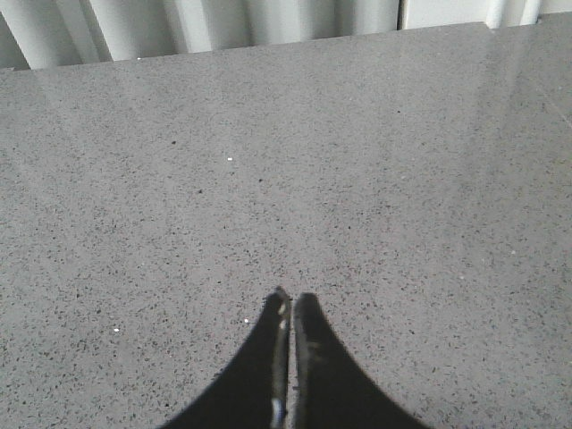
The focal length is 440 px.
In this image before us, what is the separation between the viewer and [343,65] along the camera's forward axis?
22.66 inches

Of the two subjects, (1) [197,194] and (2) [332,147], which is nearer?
(1) [197,194]

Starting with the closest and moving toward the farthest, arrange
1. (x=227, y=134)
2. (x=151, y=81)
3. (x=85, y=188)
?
(x=85, y=188)
(x=227, y=134)
(x=151, y=81)

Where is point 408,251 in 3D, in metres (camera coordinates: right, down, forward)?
(0.097, 0.038, 0.356)

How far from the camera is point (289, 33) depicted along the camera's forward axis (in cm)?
63.5

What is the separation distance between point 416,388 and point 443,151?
0.24 m

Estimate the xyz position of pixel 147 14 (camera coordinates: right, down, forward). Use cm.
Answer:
(-19.7, -26.4, 61.4)

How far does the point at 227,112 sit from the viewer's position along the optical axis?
52.2 cm

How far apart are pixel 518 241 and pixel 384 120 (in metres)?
0.20

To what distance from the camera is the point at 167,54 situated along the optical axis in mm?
658

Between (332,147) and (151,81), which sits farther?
(151,81)

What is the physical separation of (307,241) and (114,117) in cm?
31.1

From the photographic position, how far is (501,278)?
332 mm

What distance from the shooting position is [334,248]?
1.195ft

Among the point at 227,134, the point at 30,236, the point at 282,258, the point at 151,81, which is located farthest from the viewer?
the point at 151,81

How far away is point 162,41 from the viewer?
25.35 inches

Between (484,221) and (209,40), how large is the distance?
1.480 ft

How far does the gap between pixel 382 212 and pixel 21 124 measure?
0.45 meters

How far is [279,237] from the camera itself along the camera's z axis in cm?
37.8

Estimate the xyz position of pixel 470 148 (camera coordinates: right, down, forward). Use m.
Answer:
(0.181, -0.056, 0.439)

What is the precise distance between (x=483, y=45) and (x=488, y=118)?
167mm

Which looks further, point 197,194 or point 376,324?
point 197,194

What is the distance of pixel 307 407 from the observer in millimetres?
68
